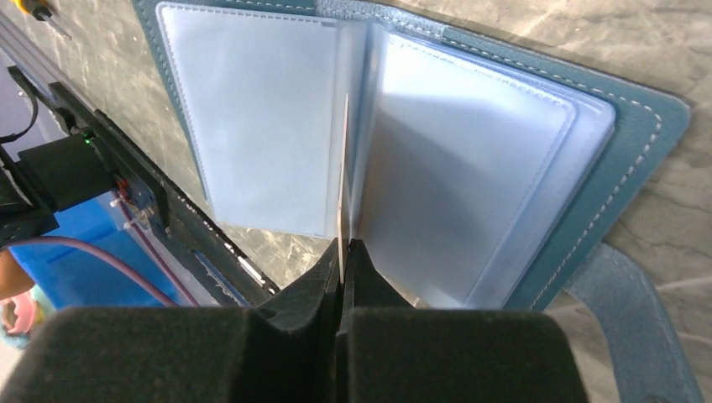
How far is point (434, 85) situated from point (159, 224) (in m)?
0.348

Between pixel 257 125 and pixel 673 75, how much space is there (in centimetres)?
11.8

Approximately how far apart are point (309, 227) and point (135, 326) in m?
0.130

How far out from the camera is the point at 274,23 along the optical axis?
0.354 ft

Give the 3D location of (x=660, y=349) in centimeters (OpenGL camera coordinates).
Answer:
(7.6, -3.8, -9.3)

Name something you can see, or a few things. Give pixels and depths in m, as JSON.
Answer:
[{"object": "thin tan plastic card", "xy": [344, 168], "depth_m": 0.132}, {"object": "teal leather-like card holder", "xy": [646, 117], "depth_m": 0.076}]

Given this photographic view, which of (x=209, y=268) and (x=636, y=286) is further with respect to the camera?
(x=209, y=268)

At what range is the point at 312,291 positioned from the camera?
8.8 centimetres

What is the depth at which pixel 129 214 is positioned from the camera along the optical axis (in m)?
0.456

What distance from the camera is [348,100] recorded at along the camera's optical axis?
0.386 ft

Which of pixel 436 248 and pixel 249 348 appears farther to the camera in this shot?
pixel 436 248

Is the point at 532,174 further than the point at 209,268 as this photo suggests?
No

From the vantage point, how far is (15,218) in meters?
0.298

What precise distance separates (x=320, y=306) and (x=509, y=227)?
6.1cm

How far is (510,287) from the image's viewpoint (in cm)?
11.7

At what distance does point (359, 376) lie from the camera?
0.029 metres

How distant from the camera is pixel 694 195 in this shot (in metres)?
0.082

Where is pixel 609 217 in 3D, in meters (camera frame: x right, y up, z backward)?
(0.061, -0.004, -0.089)
